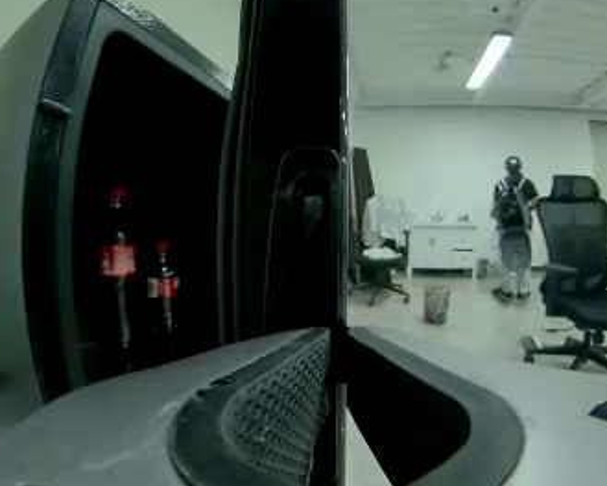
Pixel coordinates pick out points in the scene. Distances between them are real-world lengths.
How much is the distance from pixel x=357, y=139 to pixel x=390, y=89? roughly 1.01 m
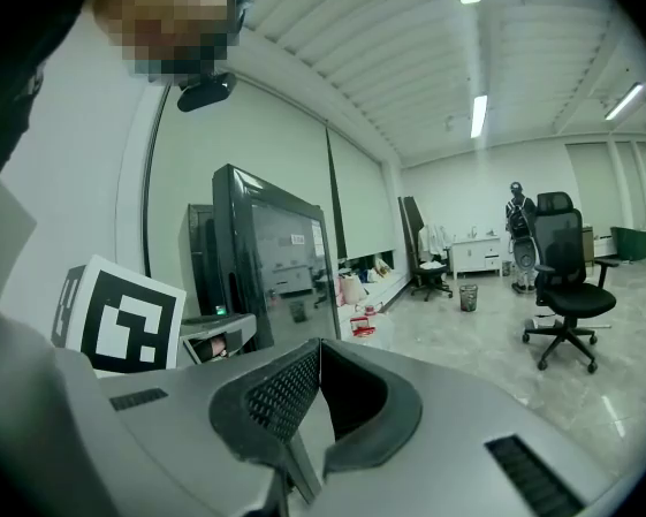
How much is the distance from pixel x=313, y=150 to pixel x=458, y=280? roughly 3.45 m
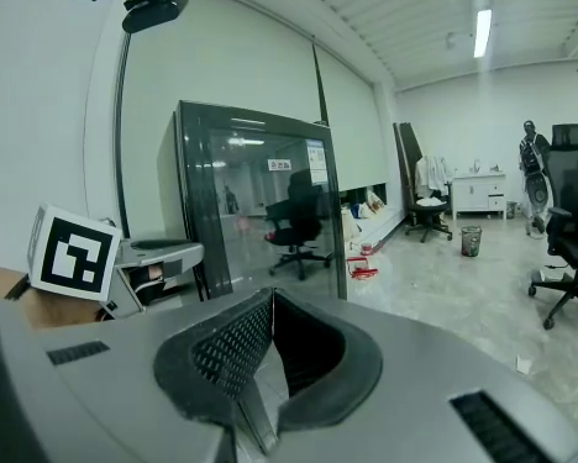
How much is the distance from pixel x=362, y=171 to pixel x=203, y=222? roughly 2.44 m
